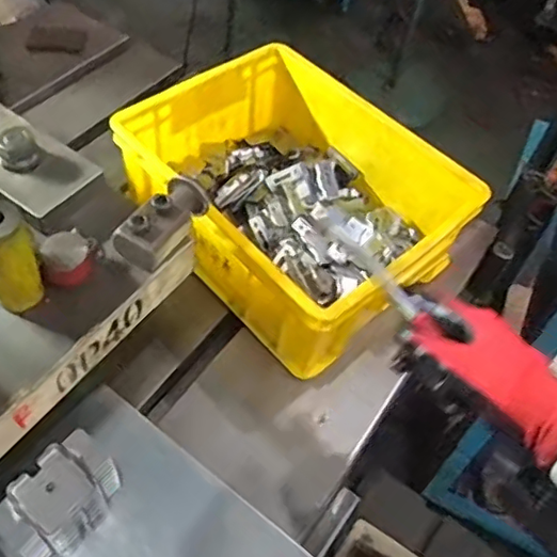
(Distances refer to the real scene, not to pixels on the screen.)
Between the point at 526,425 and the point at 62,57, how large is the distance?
33.42 inches

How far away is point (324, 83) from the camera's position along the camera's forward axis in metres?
0.75

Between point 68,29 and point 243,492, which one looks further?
point 68,29

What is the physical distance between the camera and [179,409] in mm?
622

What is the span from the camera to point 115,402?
60.6 centimetres

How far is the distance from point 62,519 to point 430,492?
1.19 metres

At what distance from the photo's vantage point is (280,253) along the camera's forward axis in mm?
676

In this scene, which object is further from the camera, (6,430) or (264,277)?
(264,277)

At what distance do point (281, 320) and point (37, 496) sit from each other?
26.5cm

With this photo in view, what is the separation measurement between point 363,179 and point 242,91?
0.626 ft

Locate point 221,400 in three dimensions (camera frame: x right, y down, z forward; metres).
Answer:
(-0.058, 0.120, 0.624)

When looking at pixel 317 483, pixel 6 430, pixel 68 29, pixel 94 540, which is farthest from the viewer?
pixel 68 29

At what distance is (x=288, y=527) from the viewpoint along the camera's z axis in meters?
0.56

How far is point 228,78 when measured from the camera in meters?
0.74

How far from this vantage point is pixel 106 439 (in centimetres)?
58.7

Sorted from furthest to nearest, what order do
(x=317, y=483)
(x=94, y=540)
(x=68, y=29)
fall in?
(x=68, y=29)
(x=317, y=483)
(x=94, y=540)

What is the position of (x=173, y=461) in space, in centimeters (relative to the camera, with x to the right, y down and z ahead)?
(-9.7, 16.5, 57.0)

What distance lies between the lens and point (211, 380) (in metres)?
0.64

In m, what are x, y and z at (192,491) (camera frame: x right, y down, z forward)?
(-0.078, 0.188, 0.561)

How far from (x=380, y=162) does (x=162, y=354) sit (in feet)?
1.10

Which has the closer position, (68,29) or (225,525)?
(225,525)

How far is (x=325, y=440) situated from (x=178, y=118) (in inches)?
15.86

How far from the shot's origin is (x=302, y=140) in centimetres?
83.1
